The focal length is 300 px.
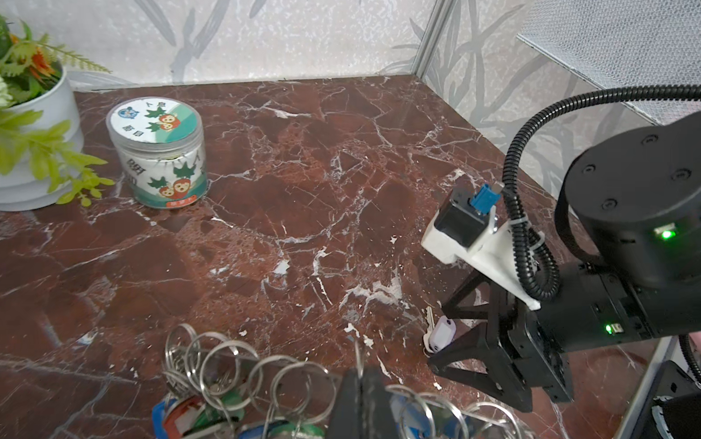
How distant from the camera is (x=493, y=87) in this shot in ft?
2.328

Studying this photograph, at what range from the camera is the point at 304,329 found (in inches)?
12.46

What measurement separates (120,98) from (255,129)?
0.628ft

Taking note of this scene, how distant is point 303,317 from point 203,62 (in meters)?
0.477

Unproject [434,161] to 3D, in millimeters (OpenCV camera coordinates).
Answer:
(163, -104, 572)

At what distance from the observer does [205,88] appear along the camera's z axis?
52.3 centimetres

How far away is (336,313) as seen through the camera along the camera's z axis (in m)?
0.335

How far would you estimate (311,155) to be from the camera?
19.27 inches

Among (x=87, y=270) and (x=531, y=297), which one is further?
(x=87, y=270)

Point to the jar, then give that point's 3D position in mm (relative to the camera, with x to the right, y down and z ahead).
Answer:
[157, 152], at (-192, -63, 307)

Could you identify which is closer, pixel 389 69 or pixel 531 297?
pixel 531 297

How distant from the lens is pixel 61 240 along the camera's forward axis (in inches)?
12.25

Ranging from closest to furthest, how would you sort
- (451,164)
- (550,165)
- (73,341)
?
(73,341) → (451,164) → (550,165)

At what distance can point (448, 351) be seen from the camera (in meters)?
0.247

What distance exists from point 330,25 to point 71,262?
0.583 metres

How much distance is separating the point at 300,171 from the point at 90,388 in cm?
31.4

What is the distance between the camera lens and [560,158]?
2.080ft

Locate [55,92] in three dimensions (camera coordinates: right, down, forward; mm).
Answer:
(-257, -103, 272)
